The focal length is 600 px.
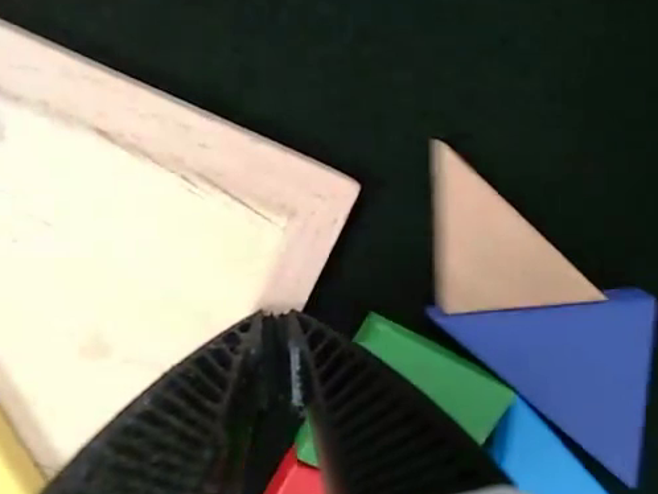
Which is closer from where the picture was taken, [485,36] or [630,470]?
[485,36]

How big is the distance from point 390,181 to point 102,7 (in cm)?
6.5

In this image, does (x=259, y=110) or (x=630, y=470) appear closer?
(x=259, y=110)

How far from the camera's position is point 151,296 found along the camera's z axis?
12.7 centimetres

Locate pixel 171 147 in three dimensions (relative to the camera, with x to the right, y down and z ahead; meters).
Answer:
(-0.030, -0.019, 0.115)

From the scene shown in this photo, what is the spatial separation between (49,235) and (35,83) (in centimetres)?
3.0

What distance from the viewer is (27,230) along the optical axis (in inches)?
4.79

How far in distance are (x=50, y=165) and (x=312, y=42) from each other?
0.187 feet

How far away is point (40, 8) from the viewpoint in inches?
4.43

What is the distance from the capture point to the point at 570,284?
0.433 feet

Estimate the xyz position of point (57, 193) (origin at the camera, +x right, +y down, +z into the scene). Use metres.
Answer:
(-0.054, -0.011, 0.120)

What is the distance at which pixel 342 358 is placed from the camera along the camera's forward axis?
0.374 ft

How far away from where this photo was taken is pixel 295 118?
12.1 cm

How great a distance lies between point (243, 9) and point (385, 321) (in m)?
0.070

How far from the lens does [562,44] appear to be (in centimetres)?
12.2

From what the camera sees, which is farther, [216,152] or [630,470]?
[630,470]

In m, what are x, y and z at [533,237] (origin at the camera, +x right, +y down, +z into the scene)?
(0.043, -0.002, 0.129)

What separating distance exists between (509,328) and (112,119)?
0.303 ft

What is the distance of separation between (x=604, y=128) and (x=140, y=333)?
108 mm

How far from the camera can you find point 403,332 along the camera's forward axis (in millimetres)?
131

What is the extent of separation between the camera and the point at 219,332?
131 mm
